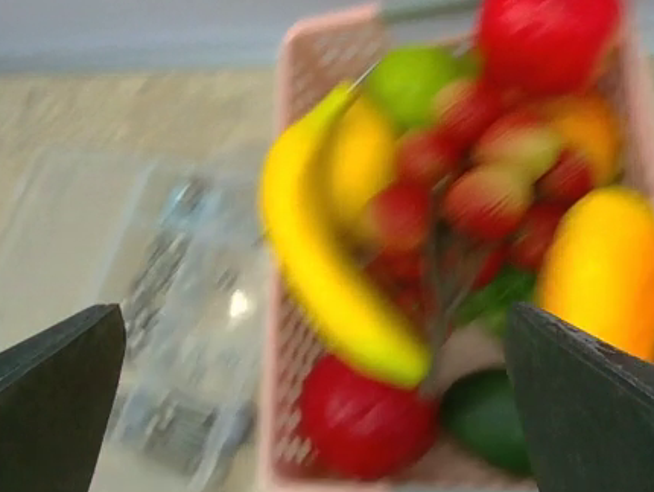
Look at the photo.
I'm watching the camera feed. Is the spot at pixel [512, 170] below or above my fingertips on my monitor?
Above.
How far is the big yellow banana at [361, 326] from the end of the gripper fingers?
18.1 cm.
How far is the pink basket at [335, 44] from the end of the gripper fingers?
32.5 cm.
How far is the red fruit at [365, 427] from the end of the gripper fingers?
20.3 cm.
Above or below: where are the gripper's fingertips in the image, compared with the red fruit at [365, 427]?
Above.
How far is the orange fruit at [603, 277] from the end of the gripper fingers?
19.8 cm.
